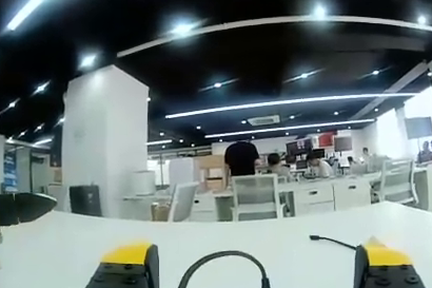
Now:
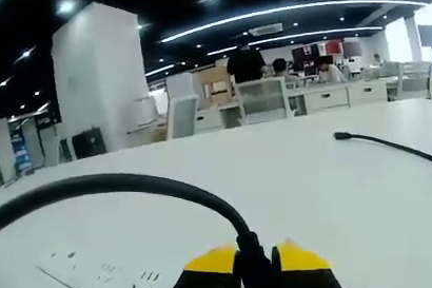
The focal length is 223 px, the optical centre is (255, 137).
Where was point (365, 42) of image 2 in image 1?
[356, 135]
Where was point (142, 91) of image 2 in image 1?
[142, 160]
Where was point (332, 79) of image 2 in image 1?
[321, 174]
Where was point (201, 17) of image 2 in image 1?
[205, 101]
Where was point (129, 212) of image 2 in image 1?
[176, 274]
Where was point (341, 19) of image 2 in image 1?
[335, 113]
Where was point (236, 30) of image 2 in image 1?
[236, 117]
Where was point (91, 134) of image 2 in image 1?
[89, 190]
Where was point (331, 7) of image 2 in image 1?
[326, 102]
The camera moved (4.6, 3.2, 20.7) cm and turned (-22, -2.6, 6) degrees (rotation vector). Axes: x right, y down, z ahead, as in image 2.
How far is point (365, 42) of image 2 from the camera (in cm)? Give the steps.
Same point in image 1: (356, 135)
Lens distortion: too large to triangulate
Depth by eye ~ 538.3 cm
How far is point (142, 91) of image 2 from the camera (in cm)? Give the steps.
Same point in image 1: (142, 160)
Lens distortion: too large to triangulate
Depth by eye ~ 284.8 cm
